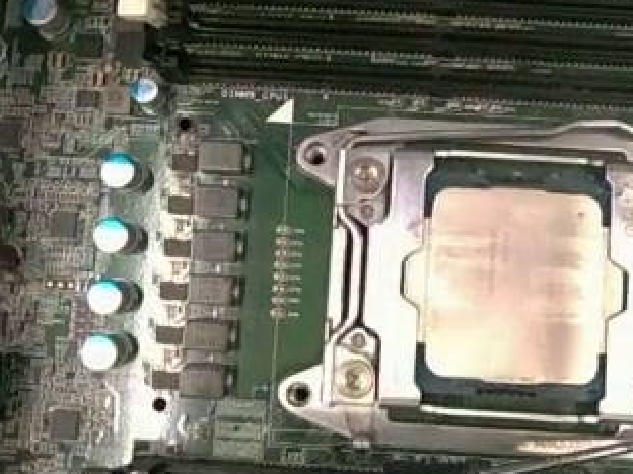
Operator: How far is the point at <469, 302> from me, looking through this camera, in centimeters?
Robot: Depth: 18.1 centimeters.
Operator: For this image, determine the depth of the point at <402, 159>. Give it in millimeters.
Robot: Looks like 187 millimeters.
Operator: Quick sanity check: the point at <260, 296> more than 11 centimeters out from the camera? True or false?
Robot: True.
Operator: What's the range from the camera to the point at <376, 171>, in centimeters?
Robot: That's 18.7 centimeters.
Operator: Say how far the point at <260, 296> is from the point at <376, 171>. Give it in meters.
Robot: Around 0.040 meters, point to point.
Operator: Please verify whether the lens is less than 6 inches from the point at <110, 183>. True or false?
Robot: False.
